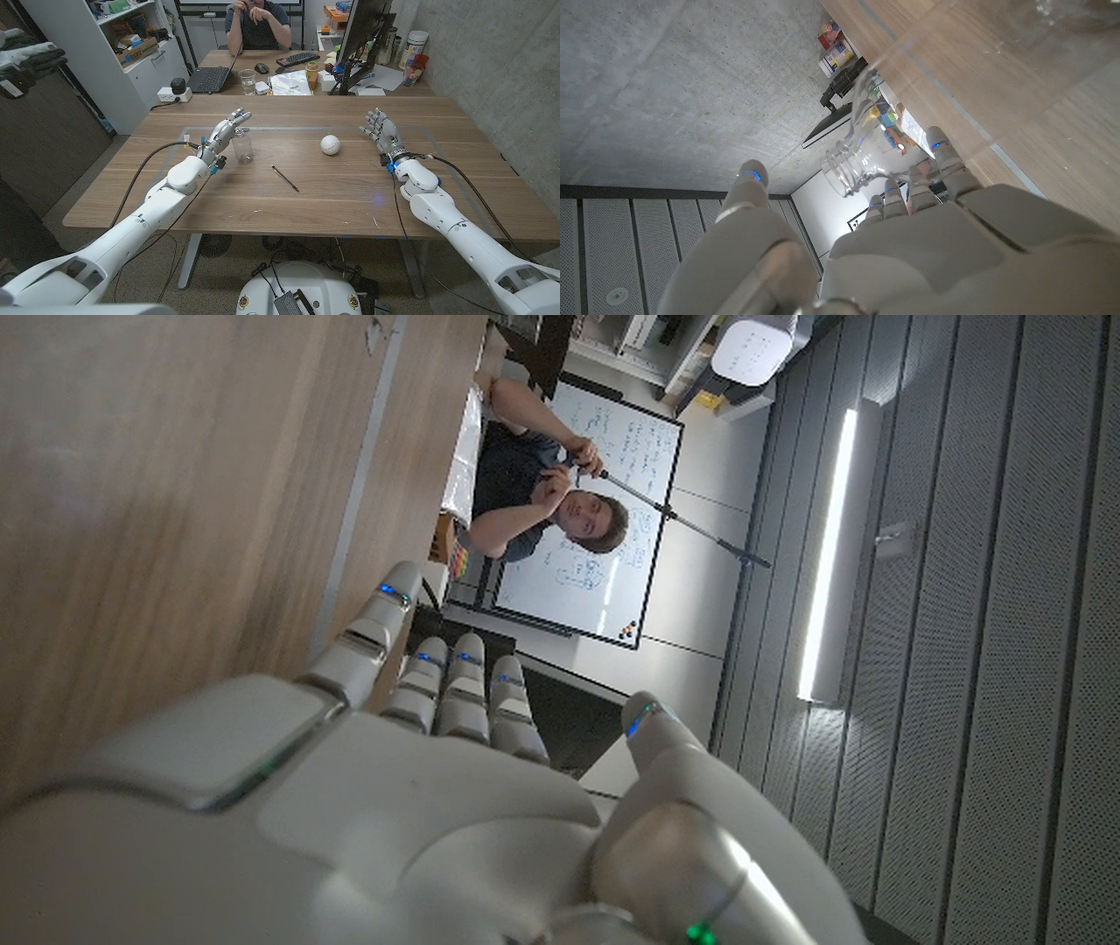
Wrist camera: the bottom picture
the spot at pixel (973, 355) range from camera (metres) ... 1.47
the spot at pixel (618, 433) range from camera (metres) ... 2.09
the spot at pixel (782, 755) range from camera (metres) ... 1.85
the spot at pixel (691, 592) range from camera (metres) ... 2.40
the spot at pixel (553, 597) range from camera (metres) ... 2.01
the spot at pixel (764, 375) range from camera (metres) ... 1.86
